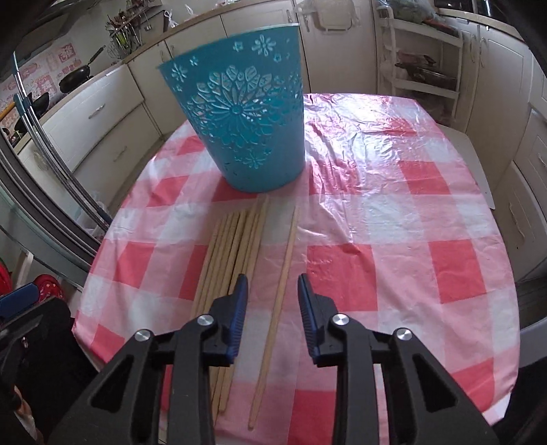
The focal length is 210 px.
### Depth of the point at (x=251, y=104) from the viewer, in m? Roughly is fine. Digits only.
0.14

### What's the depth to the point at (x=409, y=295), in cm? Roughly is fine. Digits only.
13

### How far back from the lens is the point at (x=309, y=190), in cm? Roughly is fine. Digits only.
21

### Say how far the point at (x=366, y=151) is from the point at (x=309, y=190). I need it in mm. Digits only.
98

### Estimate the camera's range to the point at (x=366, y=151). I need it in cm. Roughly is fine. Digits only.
23

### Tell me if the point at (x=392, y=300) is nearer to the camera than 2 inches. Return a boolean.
false

